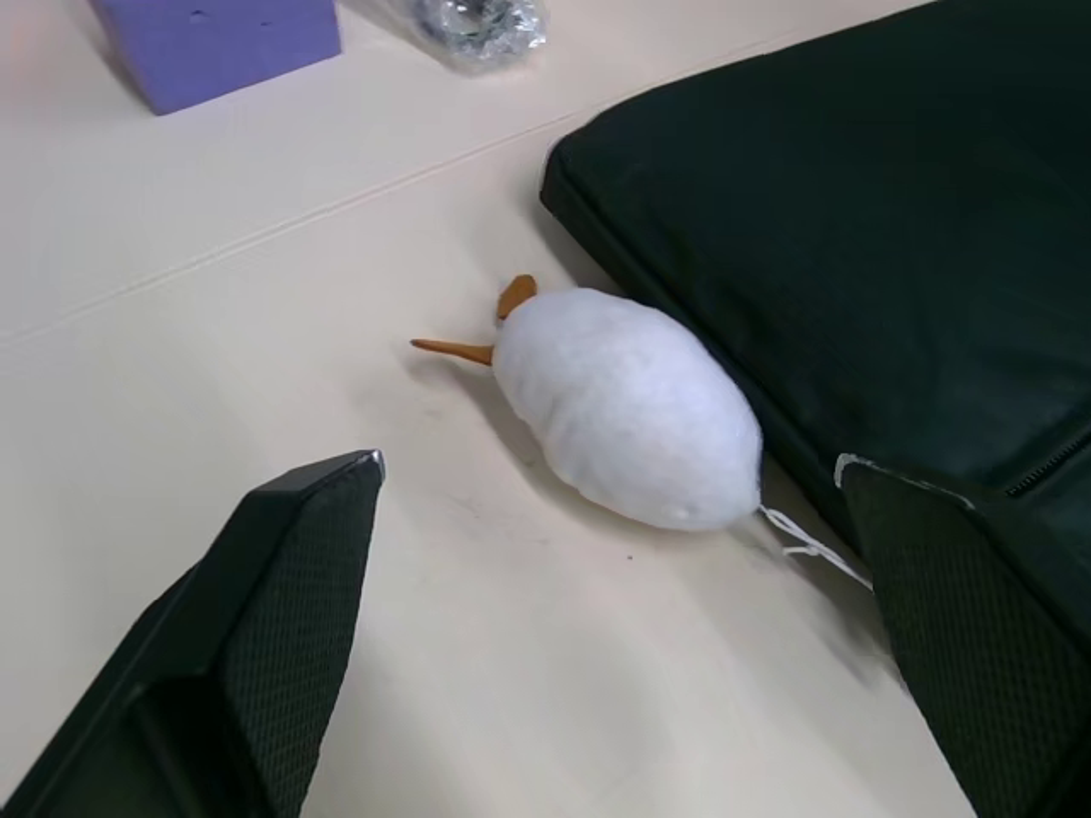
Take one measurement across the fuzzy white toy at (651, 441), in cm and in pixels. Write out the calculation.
True size ~ 5.5 cm
Edge pixels: (597, 502), (720, 367)
Size in pixels = sqrt((720 - 597)**2 + (502 - 367)**2) = 183 px
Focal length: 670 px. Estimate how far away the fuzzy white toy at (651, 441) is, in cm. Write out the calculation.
Depth = focal length * true size / size in pixels = 670 * 5.5 / 183 = 20.1 cm
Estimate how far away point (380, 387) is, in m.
0.241
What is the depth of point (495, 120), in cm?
33.7
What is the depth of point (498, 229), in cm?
29.1
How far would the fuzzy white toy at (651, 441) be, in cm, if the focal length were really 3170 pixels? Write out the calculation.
Depth = focal length * true size / size in pixels = 3170 * 5.5 / 183 = 95.3 cm
